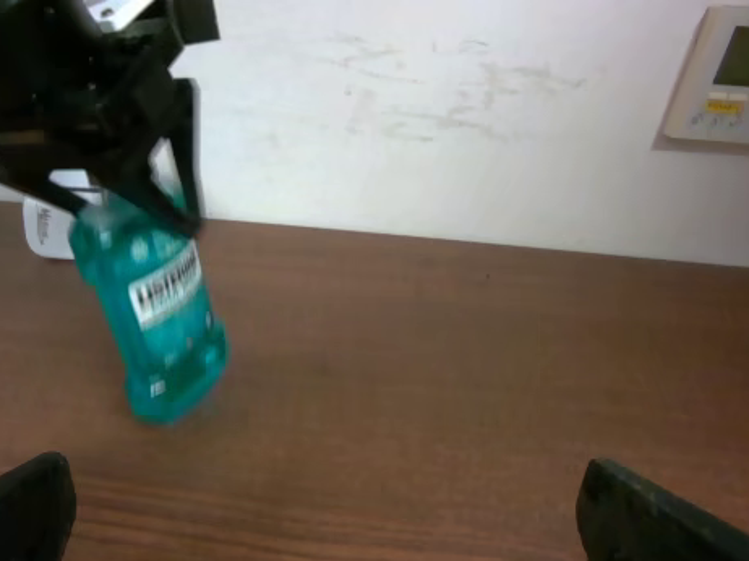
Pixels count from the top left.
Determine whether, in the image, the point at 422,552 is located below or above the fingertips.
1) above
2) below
2
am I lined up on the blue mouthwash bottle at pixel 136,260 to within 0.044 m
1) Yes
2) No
2
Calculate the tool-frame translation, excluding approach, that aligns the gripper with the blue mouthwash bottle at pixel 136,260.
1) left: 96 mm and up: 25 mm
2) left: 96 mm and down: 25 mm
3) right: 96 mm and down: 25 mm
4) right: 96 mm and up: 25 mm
2
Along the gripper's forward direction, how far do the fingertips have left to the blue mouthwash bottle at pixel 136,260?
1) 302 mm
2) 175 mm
2
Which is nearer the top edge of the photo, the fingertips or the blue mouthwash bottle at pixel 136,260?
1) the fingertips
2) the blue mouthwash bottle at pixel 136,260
2
